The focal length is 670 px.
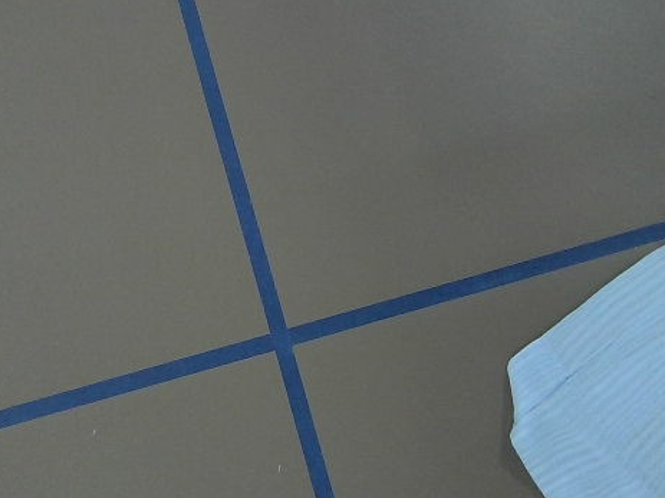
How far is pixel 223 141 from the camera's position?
0.40 m

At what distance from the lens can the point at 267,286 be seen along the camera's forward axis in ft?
1.25

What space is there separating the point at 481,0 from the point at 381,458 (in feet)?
0.93

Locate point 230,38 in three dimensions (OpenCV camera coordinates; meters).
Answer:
(-0.063, -0.130, 0.410)

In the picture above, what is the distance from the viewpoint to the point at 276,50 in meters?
0.41

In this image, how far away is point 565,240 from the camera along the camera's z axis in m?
0.40

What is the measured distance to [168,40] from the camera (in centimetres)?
40.7

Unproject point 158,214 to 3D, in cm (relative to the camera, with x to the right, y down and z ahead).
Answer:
(-10.2, -2.0, 38.6)

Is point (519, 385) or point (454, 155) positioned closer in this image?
point (519, 385)

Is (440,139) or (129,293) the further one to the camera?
(440,139)

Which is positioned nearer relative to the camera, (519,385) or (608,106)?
(519,385)

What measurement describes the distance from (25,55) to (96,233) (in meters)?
0.12

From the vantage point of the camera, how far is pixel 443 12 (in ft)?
1.38

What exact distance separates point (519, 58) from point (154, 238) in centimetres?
24.7

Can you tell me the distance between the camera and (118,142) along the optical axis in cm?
39.3

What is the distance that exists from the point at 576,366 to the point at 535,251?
68 mm

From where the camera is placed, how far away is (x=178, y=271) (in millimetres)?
381

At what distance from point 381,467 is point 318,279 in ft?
0.36

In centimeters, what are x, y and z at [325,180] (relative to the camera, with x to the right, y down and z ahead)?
(-0.4, -4.1, 39.6)

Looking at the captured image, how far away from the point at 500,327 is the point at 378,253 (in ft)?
0.26

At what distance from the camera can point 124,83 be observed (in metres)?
0.40
